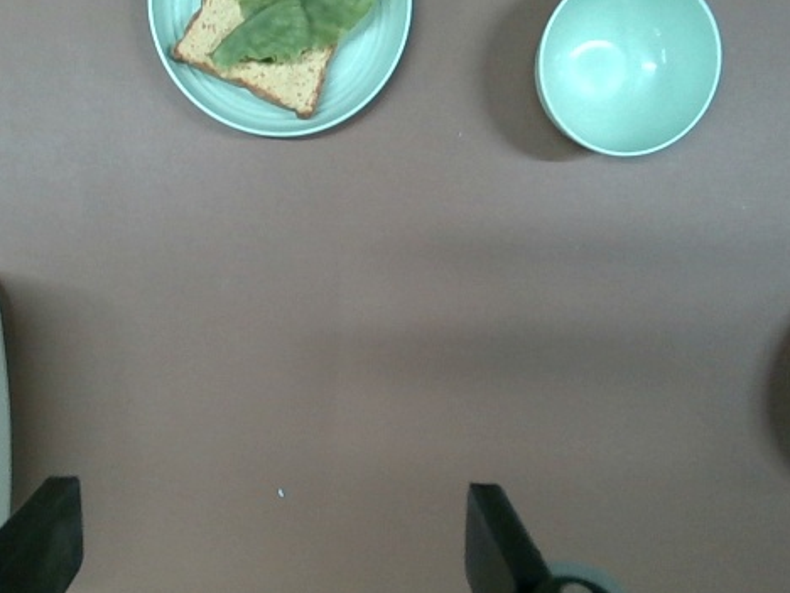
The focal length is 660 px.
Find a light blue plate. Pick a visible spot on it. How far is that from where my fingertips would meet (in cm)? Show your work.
Where the fingertips would meet: at (274, 518), depth ≈ 16.4 cm
Light blue plate: at (368, 56), depth ≈ 50.8 cm
Ahead = object depth - fingertip depth = 50.8 - 16.4 = 34.4 cm
Right of the fingertips ≈ 5.1 cm
Down from the fingertips ≈ -22.9 cm
Distance = √(ahead² + right² + down²) = √(34.4² + 5.1² + (-22.9)²) = 41.6 cm
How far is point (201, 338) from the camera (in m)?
0.547
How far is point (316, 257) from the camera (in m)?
0.540
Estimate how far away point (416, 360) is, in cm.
55.3
